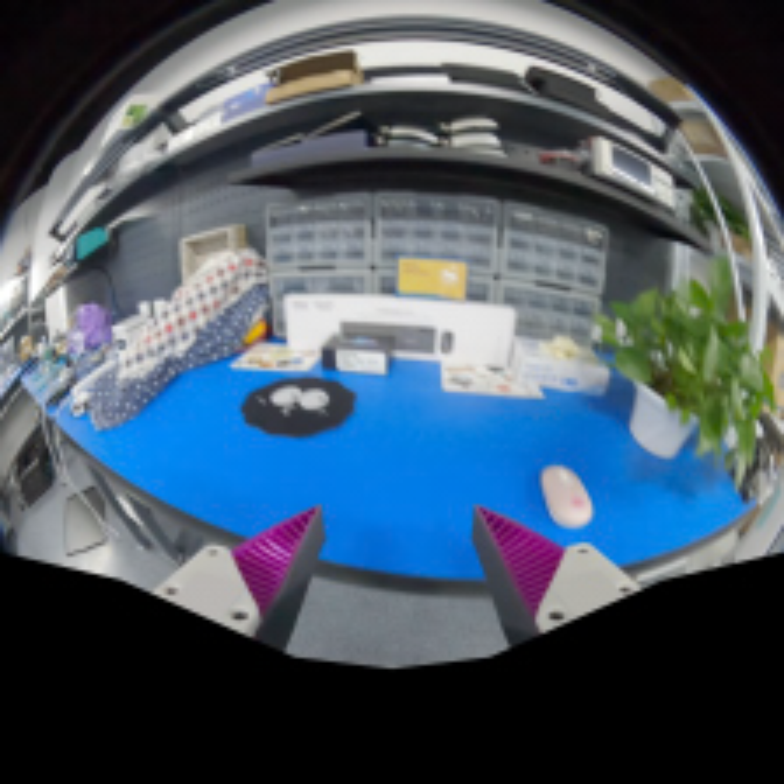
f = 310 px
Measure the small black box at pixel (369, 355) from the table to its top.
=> Approximately 54 mm.
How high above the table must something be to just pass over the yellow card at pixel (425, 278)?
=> Approximately 221 mm.
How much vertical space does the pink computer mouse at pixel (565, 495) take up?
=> Approximately 34 mm.
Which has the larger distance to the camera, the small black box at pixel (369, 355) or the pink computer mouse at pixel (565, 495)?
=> The small black box.
